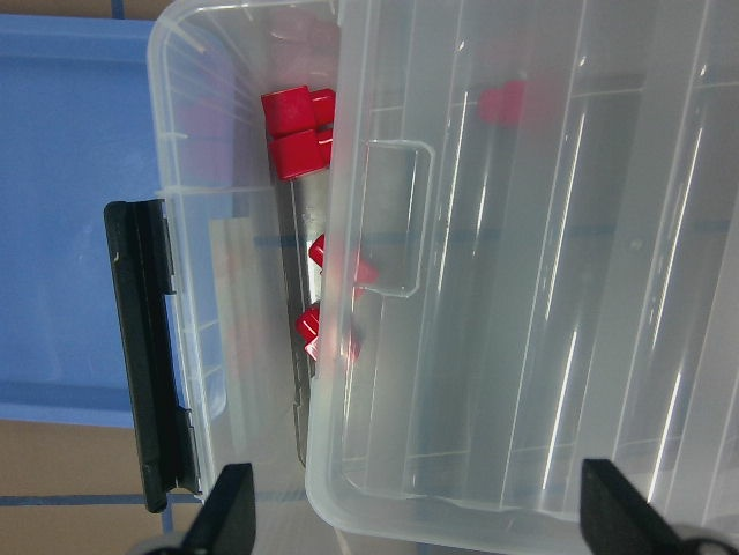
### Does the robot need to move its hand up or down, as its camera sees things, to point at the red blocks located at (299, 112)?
Up.

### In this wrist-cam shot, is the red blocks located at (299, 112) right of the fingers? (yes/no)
no

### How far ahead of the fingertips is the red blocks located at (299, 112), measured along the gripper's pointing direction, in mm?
Estimated 268 mm.

